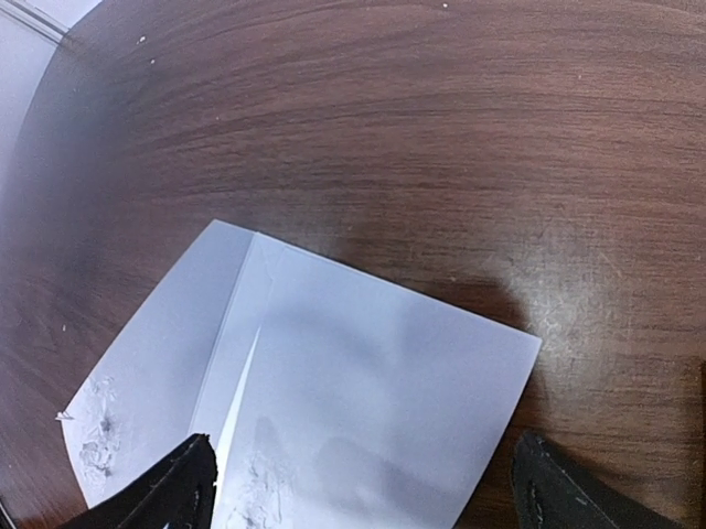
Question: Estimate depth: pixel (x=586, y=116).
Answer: Around 10.5 cm.

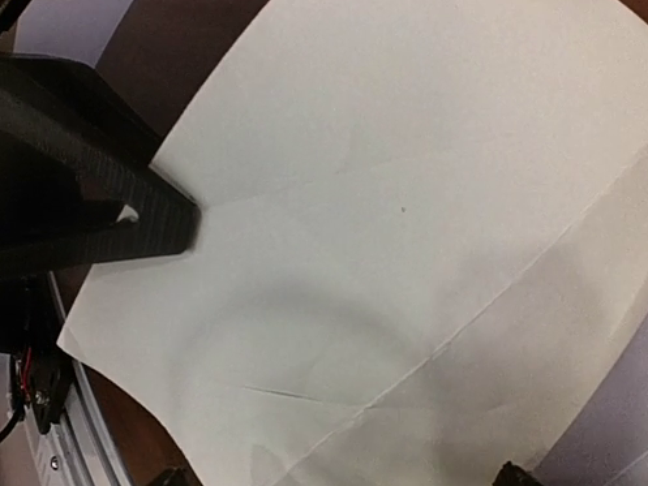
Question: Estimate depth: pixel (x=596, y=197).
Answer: Around 9.2 cm.

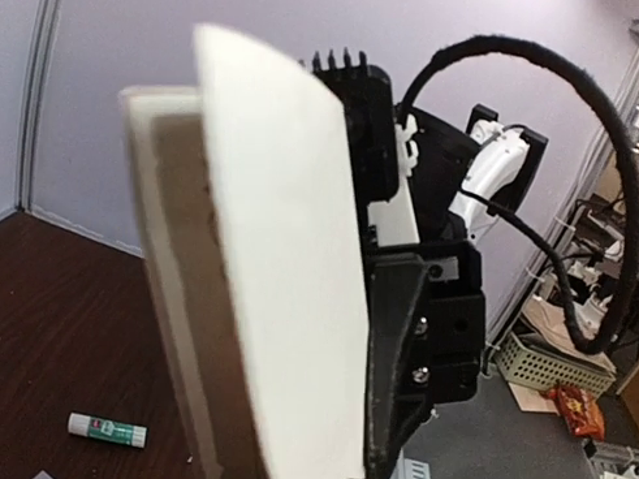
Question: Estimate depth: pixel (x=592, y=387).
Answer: Around 76.7 cm.

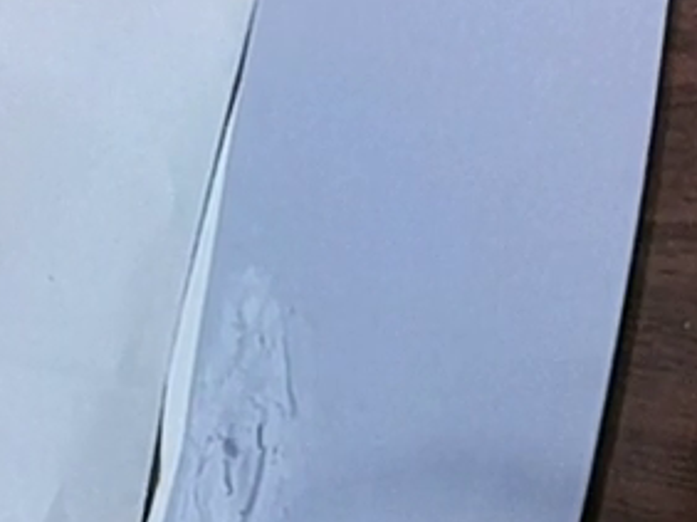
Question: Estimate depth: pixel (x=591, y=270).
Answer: Around 12.1 cm.

